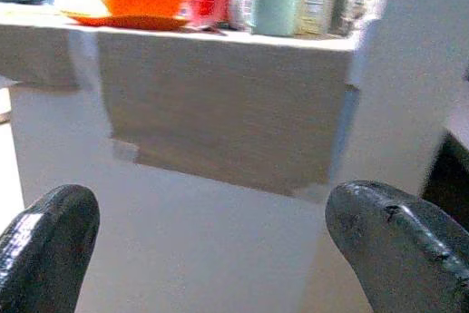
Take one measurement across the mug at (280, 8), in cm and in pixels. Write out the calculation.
Physical size ≈ 7.6 cm
Edges: (252, 5), (298, 10)
Size in the image = √((298 − 252)² + (10 − 5)²) = 46 px
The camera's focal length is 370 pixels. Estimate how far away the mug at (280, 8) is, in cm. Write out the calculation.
Depth = focal length × physical size / size in the image = 370 × 7.6 / 46 = 61.1 cm
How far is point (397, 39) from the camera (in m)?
0.376
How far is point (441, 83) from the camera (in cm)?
37.6
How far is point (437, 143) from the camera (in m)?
0.400
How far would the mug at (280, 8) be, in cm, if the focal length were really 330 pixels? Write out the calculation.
Depth = focal length × physical size / size in the image = 330 × 7.6 / 46 = 54.5 cm
